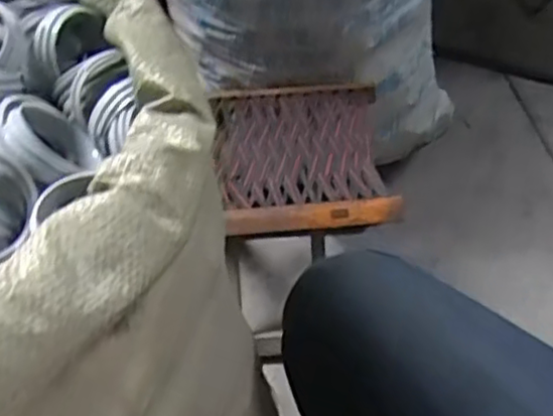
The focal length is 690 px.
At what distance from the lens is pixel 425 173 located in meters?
1.211

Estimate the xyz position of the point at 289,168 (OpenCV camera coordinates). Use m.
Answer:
(0.017, -0.050, 0.872)

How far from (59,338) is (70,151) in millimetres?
176

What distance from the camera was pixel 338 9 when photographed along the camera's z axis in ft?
3.110

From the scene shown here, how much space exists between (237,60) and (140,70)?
62.5 cm

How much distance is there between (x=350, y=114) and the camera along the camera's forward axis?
0.991 metres

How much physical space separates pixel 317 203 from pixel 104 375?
53.8 centimetres

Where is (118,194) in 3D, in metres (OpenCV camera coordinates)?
(-0.074, -0.006, 0.324)

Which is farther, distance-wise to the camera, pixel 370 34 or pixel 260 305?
pixel 260 305

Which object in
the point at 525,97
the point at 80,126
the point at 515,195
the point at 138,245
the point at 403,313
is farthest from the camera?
the point at 525,97

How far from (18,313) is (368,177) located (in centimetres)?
65.7

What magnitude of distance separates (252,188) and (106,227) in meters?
0.556

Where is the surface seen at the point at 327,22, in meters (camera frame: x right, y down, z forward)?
(0.073, -0.262, 0.961)

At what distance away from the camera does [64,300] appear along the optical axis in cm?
28.9

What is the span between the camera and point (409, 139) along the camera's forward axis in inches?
47.94

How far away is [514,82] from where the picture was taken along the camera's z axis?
1.368 m

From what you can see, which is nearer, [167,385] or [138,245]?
[138,245]

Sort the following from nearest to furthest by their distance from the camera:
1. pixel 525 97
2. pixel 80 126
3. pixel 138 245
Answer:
pixel 138 245 < pixel 80 126 < pixel 525 97

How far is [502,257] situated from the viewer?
1.110 metres

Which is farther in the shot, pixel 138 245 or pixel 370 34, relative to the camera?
pixel 370 34

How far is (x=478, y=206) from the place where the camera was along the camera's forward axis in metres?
1.182

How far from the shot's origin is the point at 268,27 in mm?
965

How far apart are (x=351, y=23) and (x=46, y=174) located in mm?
673
